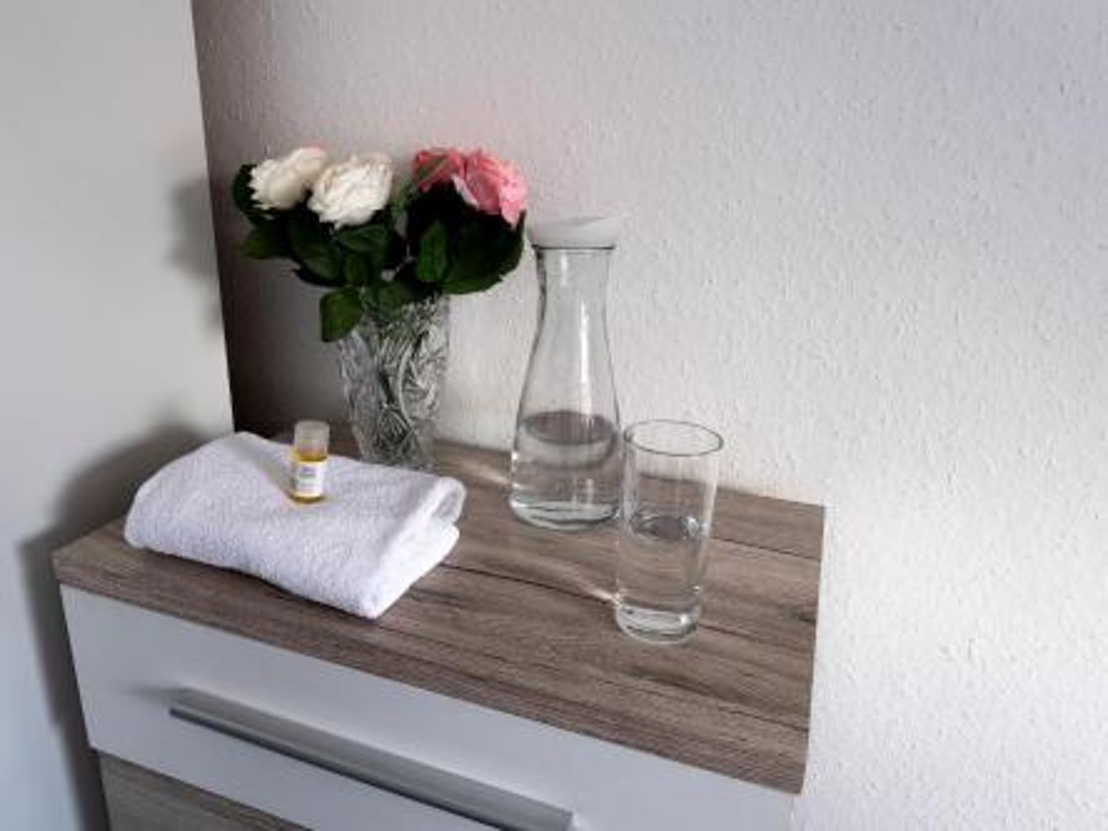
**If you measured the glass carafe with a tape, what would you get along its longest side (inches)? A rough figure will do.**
10 in

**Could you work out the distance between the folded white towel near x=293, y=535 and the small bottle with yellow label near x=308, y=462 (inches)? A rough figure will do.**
3 in

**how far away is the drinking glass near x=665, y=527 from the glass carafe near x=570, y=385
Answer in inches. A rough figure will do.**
7 in

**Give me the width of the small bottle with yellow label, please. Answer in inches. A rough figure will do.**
1 in

